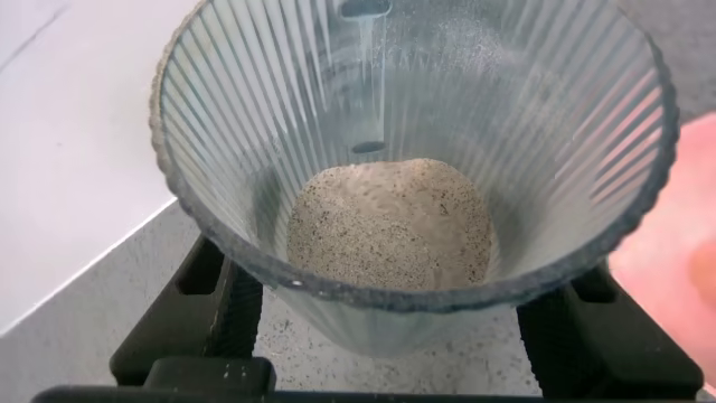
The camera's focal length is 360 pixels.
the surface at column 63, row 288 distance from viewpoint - 56 cm
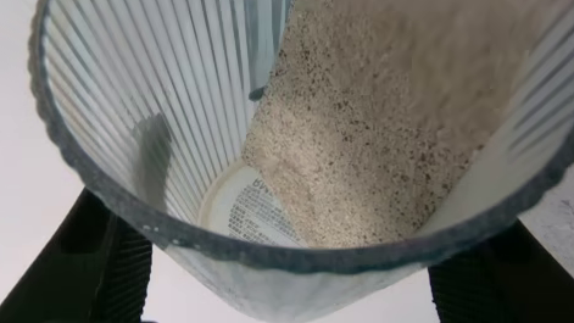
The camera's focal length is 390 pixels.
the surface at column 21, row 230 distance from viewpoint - 39 cm
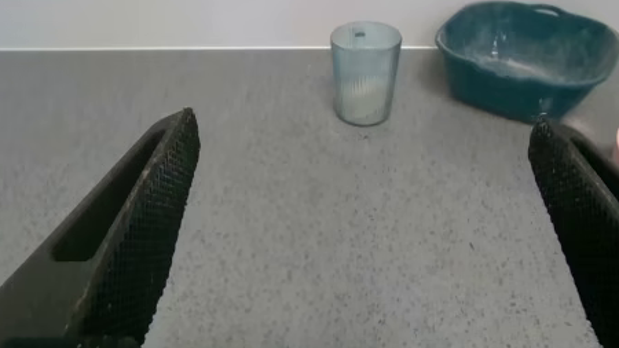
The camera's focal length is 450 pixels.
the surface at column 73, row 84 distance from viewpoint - 67 cm
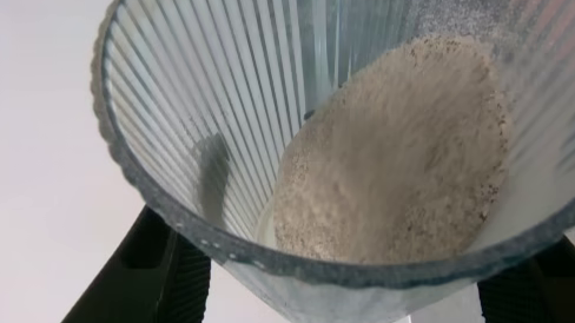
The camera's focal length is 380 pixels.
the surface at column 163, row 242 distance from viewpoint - 9 cm
